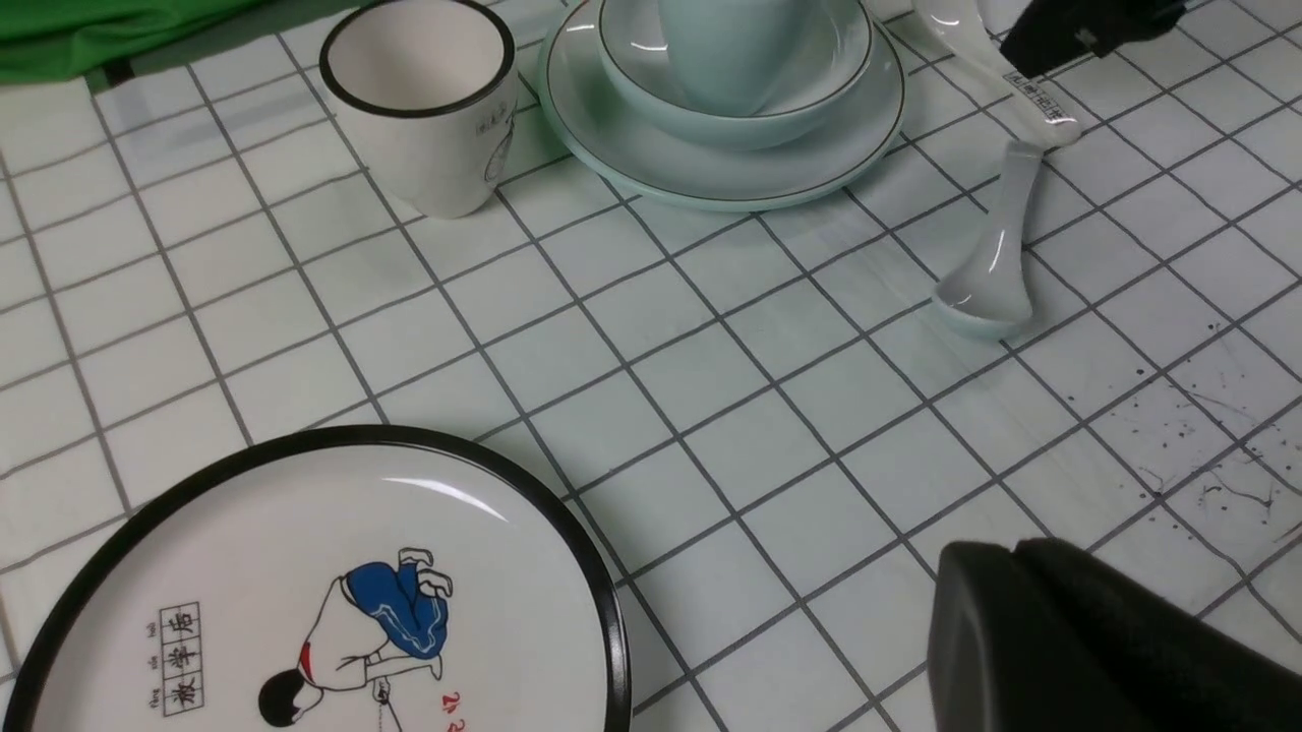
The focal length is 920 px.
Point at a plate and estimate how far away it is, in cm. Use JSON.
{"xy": [354, 586], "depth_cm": 32.0}
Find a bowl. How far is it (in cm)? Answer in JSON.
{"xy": [825, 69], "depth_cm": 42.7}
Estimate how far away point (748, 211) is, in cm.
41.2
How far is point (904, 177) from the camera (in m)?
0.448
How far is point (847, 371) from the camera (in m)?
0.385
